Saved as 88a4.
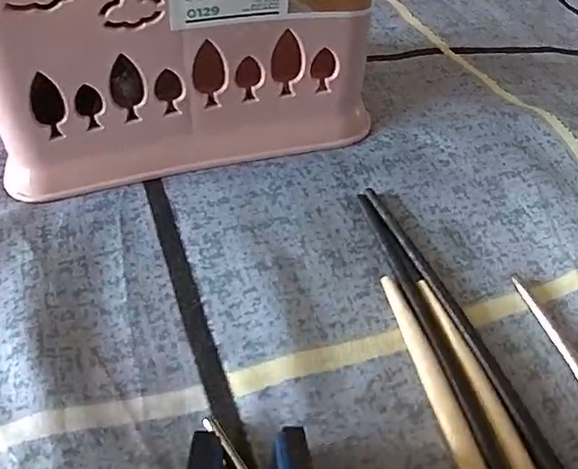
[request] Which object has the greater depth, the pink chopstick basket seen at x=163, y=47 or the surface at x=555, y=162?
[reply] the surface at x=555, y=162
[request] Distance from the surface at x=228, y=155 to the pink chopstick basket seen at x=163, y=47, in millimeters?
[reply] ~48 mm
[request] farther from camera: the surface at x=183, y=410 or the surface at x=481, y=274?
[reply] the surface at x=481, y=274
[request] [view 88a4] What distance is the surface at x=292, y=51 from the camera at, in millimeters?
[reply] ~185 mm
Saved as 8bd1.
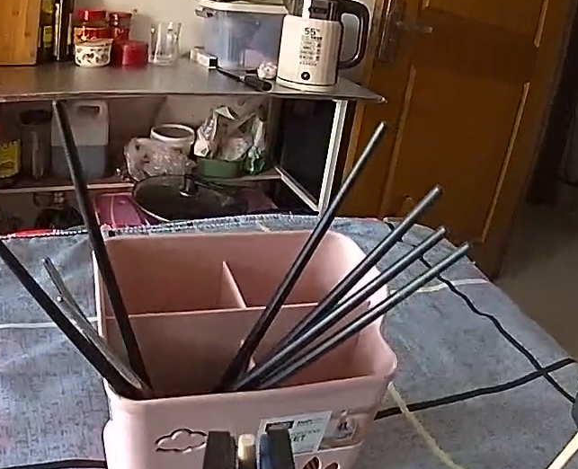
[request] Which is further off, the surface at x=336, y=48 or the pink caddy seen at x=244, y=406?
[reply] the surface at x=336, y=48
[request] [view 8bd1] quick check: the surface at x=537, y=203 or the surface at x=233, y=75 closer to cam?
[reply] the surface at x=233, y=75
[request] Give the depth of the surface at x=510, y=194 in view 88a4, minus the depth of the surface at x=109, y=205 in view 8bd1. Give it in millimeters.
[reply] -1258 mm
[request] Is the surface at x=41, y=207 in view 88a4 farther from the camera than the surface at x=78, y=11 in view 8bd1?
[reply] no
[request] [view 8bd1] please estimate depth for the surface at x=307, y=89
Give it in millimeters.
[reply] ~1290 mm
